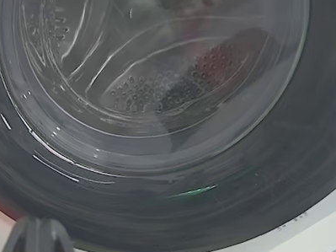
- In the actual world, the point at (330, 160) is how far from the point at (295, 205) in millimeters? Reply in plain English.
- They're about 51 millimetres apart.
- How much distance separates the camera from the point at (330, 160) in millimeters? Reply in plain English.
- About 426 millimetres from the camera.
- What distance is the point at (331, 100) from the camera at in millimeters? Reply in plain English.
- It's about 418 millimetres away.
- Distance of the point at (295, 19) from the lens in millimeters? Reply in plain English.
- The point at (295, 19) sits about 422 millimetres away.
- I'd like the distance from the camera to the point at (275, 194). Report lengths in millimeters. Reply in plain English.
- 438 millimetres.
- how far apart the point at (133, 37) and the point at (275, 194)
Report lengths in millimeters. Reply in plain English.
- Straight line: 212 millimetres.
- What's the z-distance of the point at (174, 61) from the camera in millimeters? Reply in plain English.
- That's 461 millimetres.
